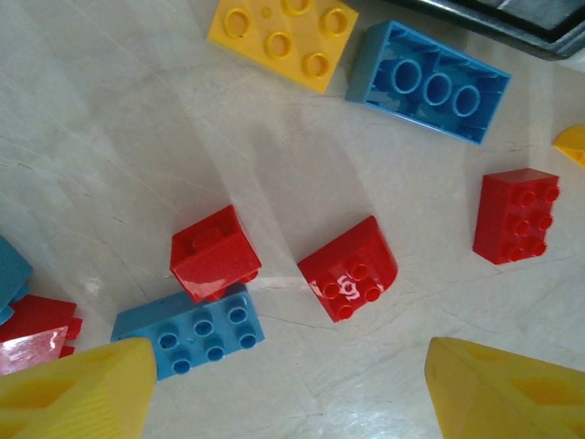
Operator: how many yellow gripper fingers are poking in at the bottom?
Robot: two
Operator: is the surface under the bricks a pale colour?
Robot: yes, it's pale
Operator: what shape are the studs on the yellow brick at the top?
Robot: they're round, like short hollow cylinders.
Operator: What's the sideways correction so the jaws line up with the red slope brick near (x=348, y=268) in inches?
Robot: right 1.1
Operator: Is the closest approach of the TCP's axis to the upturned blue brick near (x=428, y=80) within 2 inches? Write 1 for yes and 0 for no.
Robot: 0
